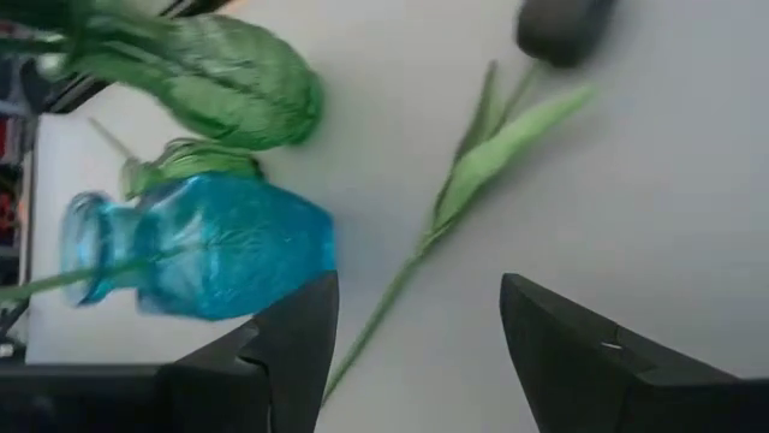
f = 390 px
Input: From the camera's view, which way should the blue vase at x=222, y=238 be slid if it is meant to get closer to the dark tulip bud at x=561, y=24 sideways: right or left?
Output: Right.
Input: If this photo were mirrored by mistake, on which side of the blue vase at x=222, y=238 would the dark tulip bud at x=561, y=24 appear, right or left?
Output: Left.
